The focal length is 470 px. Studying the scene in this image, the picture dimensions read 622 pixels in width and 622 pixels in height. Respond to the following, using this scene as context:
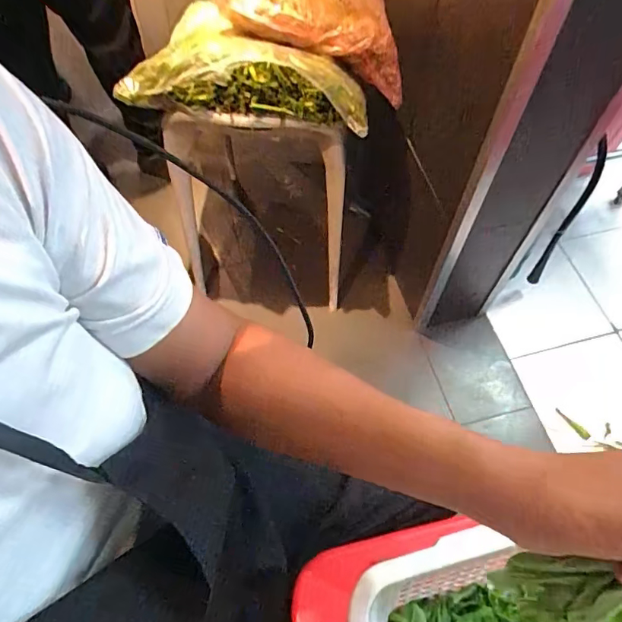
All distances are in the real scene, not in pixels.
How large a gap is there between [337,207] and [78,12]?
0.814m

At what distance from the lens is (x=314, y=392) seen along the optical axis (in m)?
0.335

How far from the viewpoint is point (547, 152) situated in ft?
2.980

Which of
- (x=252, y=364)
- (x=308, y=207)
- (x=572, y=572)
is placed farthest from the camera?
(x=308, y=207)

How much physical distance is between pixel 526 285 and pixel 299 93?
0.911 meters

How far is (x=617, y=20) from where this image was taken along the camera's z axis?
0.654m

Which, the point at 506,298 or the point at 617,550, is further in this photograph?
the point at 506,298

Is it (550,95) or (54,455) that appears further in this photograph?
(550,95)

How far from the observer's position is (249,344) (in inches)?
14.40

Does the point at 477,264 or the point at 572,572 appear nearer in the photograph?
the point at 572,572

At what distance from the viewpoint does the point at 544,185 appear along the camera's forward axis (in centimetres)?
96.7

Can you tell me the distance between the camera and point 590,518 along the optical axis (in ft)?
0.720

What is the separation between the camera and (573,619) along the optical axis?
0.897 feet

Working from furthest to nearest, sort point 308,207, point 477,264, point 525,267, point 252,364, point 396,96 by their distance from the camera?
point 308,207
point 525,267
point 477,264
point 396,96
point 252,364

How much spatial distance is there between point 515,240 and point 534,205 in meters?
0.114

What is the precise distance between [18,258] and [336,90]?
0.737 metres

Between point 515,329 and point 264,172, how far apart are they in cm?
96.5

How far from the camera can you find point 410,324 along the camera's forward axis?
130.8cm

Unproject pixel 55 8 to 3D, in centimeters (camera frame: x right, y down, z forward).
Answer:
(-62.4, -73.6, 116.2)

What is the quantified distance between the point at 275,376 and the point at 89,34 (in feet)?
4.165

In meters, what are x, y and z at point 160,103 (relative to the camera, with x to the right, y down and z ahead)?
(-0.272, -0.373, 0.855)

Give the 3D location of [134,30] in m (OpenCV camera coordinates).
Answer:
(-0.475, -0.755, 1.285)

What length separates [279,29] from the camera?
811 millimetres
